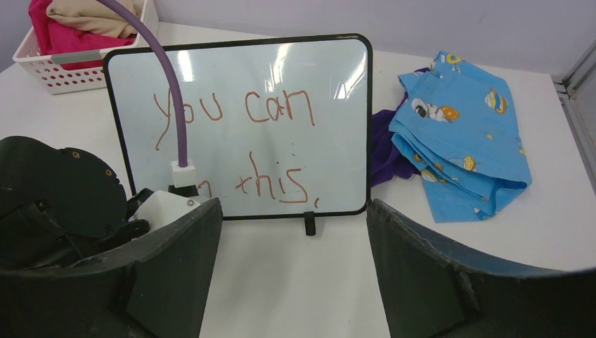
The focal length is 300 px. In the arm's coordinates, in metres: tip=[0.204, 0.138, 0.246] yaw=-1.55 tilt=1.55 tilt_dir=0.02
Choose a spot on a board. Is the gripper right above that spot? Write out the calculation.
Board: at (278, 91)
Spot straight below the gripper: (301, 317)
Gap right in the image: about -0.020 m
Gap up in the image: about 0.198 m
Image right, in the arm's axes = (cos(yaw), sin(yaw)) = (cos(-1.55), sin(-1.55)) = (0.021, -1.000)
Image up, in the arm's axes = (-sin(yaw), cos(yaw)) = (1.000, 0.021)
Move = gap right * image right + gap up * image up = -0.020 * (0.021, -1.000) + 0.198 * (1.000, 0.021) = (0.198, 0.024) m
Target = tip + move = (0.204, 0.138) + (0.198, 0.024) = (0.402, 0.162) m
Length of the move = sqrt(0.198^2 + 0.024^2) = 0.199 m
Lined up (within 0.02 m)? 0.199 >= 0.02, so no
